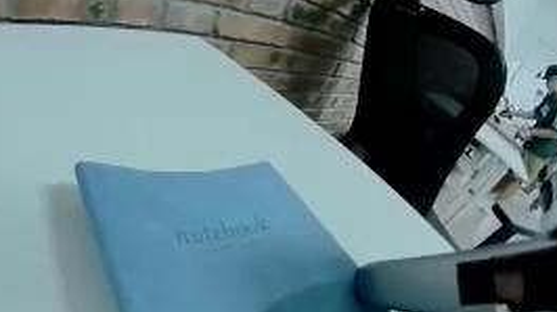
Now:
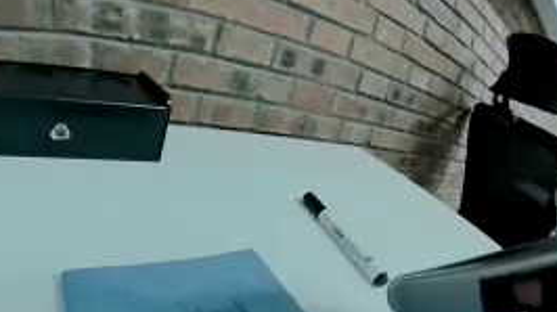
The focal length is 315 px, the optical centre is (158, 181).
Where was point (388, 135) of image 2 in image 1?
[247, 21]
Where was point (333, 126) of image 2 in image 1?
[151, 7]
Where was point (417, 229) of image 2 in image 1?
[203, 151]
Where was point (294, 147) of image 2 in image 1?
[63, 37]
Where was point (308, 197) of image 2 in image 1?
out of view
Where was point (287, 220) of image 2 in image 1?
out of view
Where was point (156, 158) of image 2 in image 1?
out of view
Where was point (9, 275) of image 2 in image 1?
out of view
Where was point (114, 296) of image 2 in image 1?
out of view
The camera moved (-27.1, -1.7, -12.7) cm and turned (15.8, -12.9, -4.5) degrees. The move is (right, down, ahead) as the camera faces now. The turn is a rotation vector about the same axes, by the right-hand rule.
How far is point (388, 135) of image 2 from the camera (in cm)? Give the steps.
Same point in image 1: (247, 21)
Lens distortion: too large to triangulate
Estimated depth ~ 72.1 cm
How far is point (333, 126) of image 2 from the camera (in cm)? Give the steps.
Same point in image 1: (151, 7)
Lens distortion: too large to triangulate
Estimated depth ~ 64.3 cm
